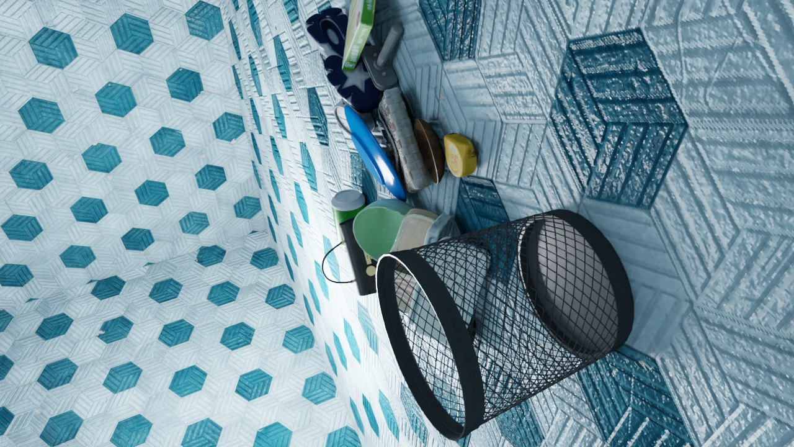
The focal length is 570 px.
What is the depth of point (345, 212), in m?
1.43
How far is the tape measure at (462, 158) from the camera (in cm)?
86.4
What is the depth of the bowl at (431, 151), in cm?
94.9
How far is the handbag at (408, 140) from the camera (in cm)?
103.2
